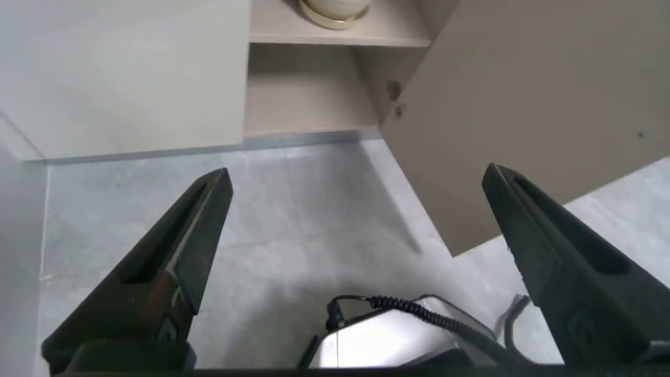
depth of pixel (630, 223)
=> 1.19 m
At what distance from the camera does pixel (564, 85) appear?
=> 0.50 m
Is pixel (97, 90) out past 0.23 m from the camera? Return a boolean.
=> true
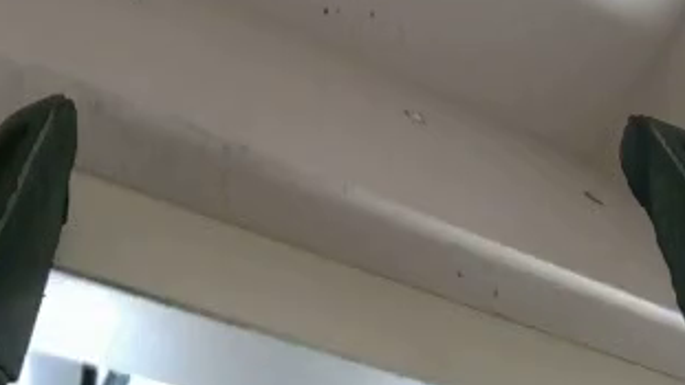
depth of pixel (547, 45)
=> 0.30 m
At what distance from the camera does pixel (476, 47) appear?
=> 0.30 m
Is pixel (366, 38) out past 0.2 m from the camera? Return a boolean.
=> true
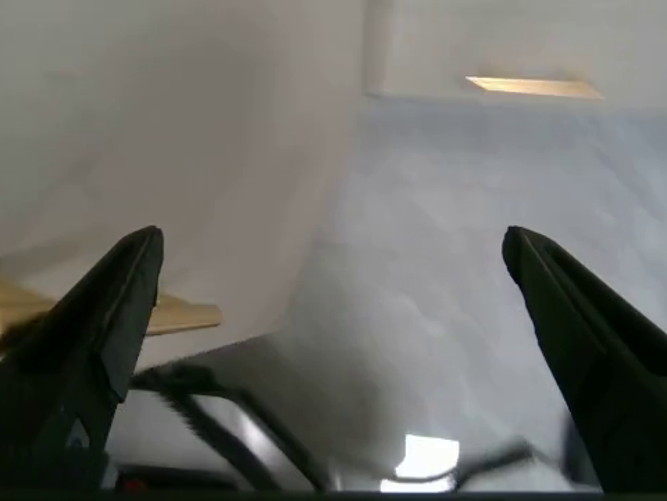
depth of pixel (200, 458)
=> 0.52 m
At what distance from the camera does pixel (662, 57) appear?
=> 0.55 m
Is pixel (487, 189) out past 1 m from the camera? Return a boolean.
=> false
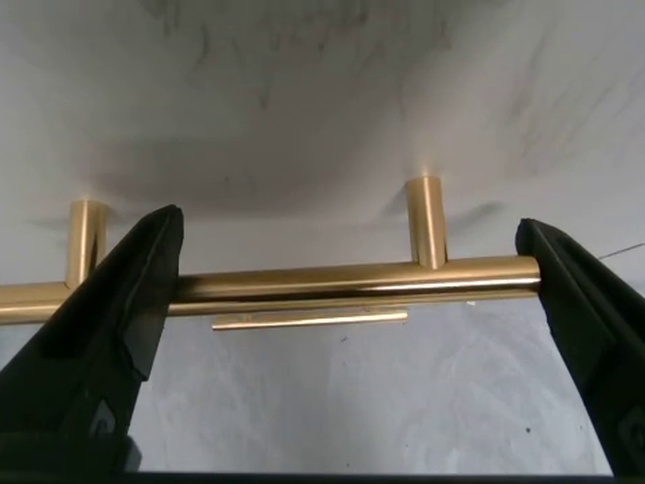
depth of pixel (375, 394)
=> 0.50 m
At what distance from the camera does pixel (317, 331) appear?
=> 0.52 m
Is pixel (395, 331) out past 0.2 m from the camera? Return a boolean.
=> true
